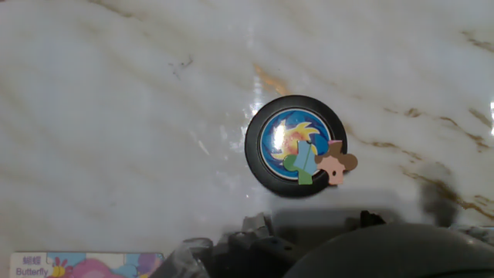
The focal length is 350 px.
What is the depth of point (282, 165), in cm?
24.6
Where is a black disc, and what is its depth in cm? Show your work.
Position in the image: (296, 119)
Opposite edges: (269, 189), (318, 101)
Apparent size = √((318 − 269)² + (189 − 101)²) = 101 px
Actual size ≈ 7.2 cm
Depth = focal length × actual size ÷ apparent size = 350 × 7.2 ÷ 101 = 25.0 cm
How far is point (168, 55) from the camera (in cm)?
28.5
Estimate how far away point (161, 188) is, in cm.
27.7
